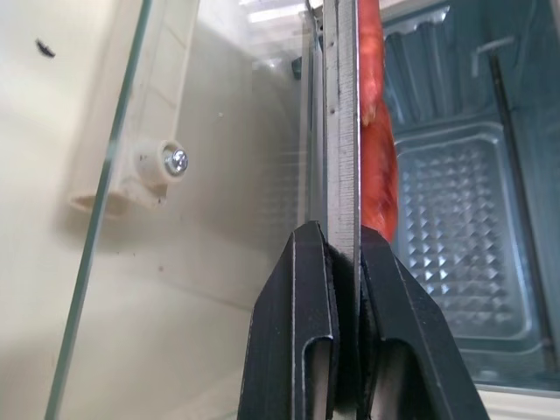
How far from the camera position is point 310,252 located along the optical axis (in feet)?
0.237

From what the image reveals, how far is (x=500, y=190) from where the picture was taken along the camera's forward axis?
302 millimetres

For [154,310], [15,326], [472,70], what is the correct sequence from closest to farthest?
1. [15,326]
2. [154,310]
3. [472,70]

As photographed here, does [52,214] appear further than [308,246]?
Yes

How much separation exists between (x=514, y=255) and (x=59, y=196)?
0.326m

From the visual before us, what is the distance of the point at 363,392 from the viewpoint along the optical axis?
63 mm

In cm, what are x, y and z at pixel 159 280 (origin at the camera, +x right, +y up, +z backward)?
(-5.5, -3.4, -16.4)

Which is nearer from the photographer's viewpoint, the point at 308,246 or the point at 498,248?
the point at 308,246

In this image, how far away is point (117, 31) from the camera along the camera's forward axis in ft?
0.524

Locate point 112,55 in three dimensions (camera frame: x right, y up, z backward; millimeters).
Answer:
(-74, 70, -155)

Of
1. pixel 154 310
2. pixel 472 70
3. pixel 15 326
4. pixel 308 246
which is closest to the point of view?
pixel 308 246

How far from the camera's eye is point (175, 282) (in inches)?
6.85

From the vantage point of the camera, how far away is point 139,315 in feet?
0.491

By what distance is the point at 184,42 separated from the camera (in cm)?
20.3

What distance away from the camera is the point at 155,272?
0.162 m

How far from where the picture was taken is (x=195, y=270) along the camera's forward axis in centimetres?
18.9

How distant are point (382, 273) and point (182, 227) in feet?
0.450

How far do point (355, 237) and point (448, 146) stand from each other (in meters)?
0.316

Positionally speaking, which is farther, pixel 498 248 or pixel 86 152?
pixel 498 248

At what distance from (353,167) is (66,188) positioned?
110 mm

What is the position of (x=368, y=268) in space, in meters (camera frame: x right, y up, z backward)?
(0.018, -0.011, -0.067)

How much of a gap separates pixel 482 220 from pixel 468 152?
6.7 cm
